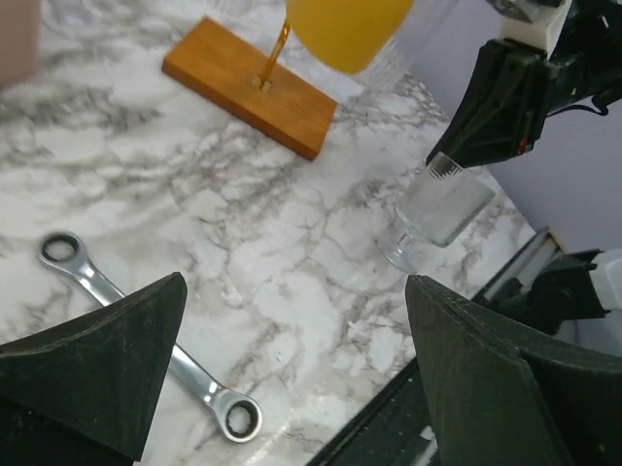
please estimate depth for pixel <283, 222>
It's roughly 43.3 cm from the lens.
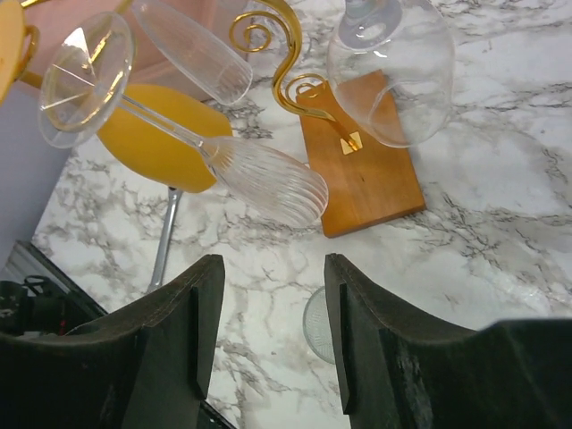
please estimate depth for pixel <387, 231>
It's roughly 40.8 cm from the lens.
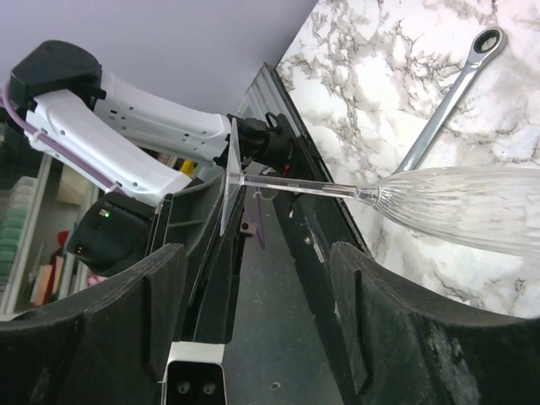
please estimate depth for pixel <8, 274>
It's roughly 193.6 cm from the lens.
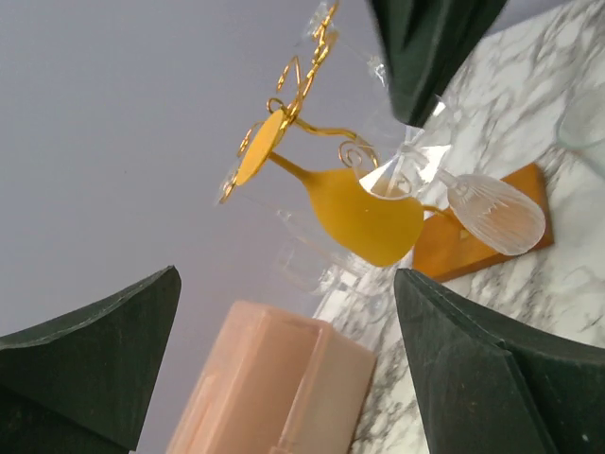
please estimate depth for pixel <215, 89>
It's roughly 71.3 cm from the lens.
